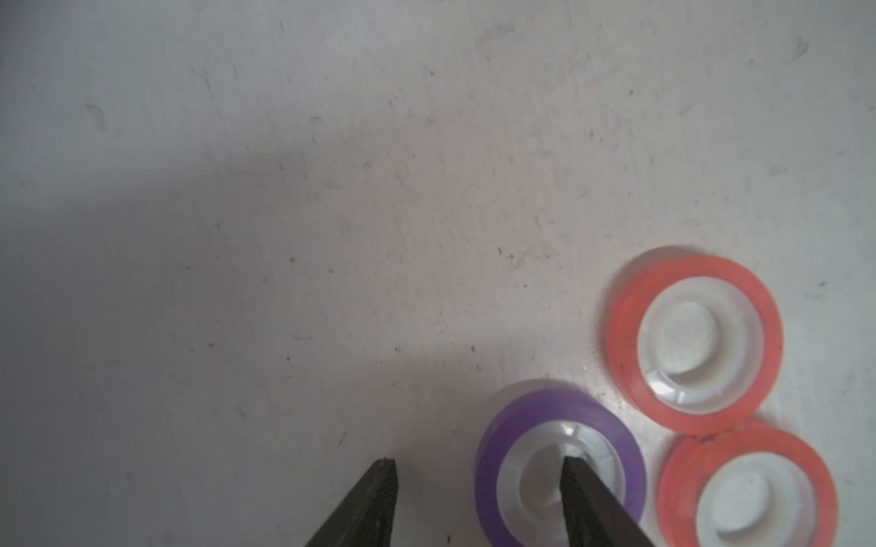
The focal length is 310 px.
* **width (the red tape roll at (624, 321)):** 5.5 centimetres
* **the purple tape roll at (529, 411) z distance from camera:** 9.4 centimetres
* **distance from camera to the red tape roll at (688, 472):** 9.8 centimetres
